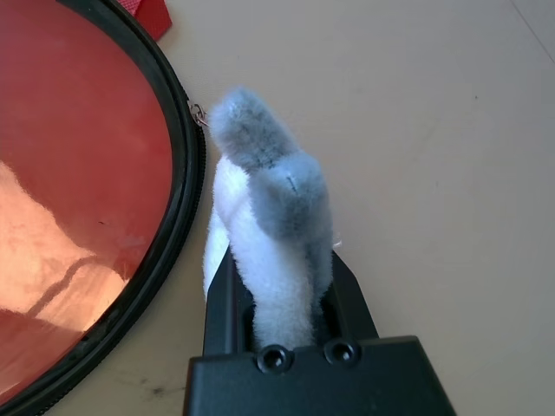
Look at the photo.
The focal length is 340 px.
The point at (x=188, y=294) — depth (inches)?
6.5 inches
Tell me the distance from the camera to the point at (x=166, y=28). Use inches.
7.0 inches
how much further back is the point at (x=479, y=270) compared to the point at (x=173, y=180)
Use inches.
1.8 inches
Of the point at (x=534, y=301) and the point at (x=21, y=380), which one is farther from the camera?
the point at (x=534, y=301)
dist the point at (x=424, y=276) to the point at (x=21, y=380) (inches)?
8.1 inches
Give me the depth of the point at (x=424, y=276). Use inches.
7.8 inches
